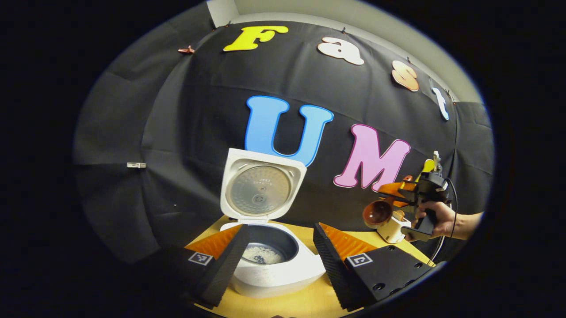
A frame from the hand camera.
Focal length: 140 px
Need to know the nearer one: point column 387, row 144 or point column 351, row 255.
point column 351, row 255

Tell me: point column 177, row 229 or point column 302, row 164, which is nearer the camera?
point column 302, row 164

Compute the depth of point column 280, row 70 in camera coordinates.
about 463 mm

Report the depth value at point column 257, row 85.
about 478 mm

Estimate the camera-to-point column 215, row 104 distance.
about 496 mm

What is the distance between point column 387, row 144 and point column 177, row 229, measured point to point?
about 1187 mm

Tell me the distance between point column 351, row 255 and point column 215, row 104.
about 643 mm

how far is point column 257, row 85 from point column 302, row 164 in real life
about 392 mm

